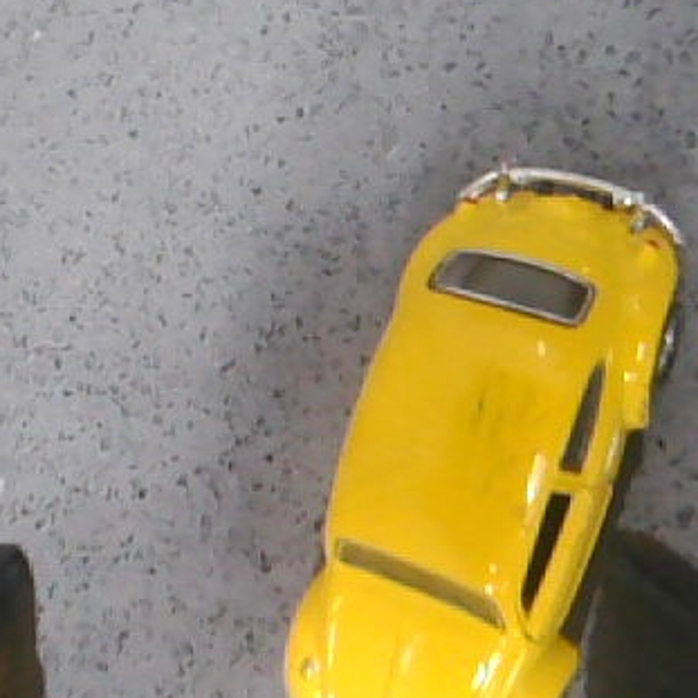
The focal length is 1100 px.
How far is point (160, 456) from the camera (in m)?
0.236
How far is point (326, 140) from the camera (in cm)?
23.0
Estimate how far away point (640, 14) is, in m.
0.207
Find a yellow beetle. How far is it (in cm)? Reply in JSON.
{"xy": [524, 351], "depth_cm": 17.2}
